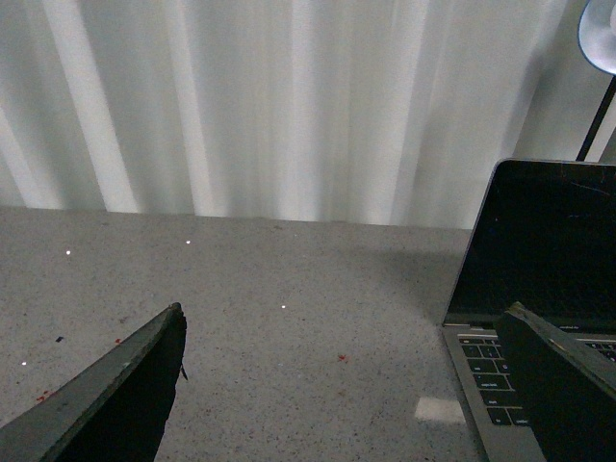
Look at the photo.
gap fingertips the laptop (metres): 0.34
